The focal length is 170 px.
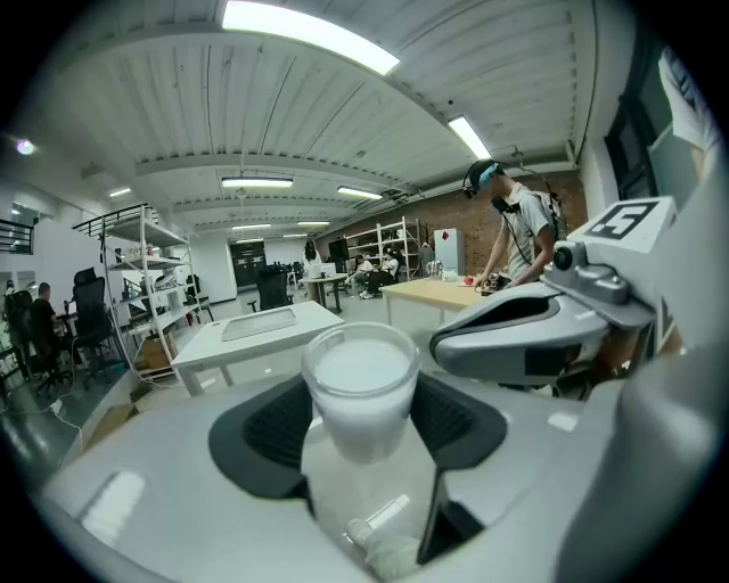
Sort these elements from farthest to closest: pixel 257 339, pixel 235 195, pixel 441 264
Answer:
pixel 235 195 > pixel 441 264 > pixel 257 339

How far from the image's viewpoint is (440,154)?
1904 millimetres

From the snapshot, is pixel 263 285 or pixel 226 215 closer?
pixel 263 285

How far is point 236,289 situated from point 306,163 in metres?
4.340

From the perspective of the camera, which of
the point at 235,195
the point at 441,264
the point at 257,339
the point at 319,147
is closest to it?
the point at 257,339

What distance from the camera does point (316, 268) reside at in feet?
7.422

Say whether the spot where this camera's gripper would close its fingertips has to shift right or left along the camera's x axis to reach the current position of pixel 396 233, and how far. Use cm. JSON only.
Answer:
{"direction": "right", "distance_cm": 73.1}

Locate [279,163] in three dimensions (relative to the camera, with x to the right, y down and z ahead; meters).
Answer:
(-1.004, -1.531, 1.652)

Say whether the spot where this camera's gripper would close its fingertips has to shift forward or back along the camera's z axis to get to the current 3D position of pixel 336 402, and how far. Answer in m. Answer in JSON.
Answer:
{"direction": "back", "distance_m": 0.041}

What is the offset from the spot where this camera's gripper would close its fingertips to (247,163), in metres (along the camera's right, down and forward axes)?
(-1.308, -1.491, 1.333)

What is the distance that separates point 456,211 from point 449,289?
101.33 inches

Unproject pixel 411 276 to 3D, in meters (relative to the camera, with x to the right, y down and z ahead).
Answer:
(0.976, -0.312, 3.426)

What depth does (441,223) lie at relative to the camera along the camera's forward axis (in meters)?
2.987

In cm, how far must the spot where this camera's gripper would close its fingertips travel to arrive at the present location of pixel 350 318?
220.4

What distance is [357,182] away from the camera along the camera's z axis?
2745 mm

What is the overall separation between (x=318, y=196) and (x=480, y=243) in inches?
126.10

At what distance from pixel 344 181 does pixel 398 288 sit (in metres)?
2.403

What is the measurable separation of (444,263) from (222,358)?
2.895 meters

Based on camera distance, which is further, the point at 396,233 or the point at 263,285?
the point at 396,233

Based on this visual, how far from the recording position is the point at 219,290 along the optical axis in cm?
408.1

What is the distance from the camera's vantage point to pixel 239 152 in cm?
134.9

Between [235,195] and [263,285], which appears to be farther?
[235,195]

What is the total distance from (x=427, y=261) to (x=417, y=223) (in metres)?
0.973

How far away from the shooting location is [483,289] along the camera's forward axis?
0.833 m

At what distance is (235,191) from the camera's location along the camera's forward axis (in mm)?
2245

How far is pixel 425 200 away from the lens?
10.233ft

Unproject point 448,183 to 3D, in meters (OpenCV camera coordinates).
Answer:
(1.463, -1.873, 2.530)
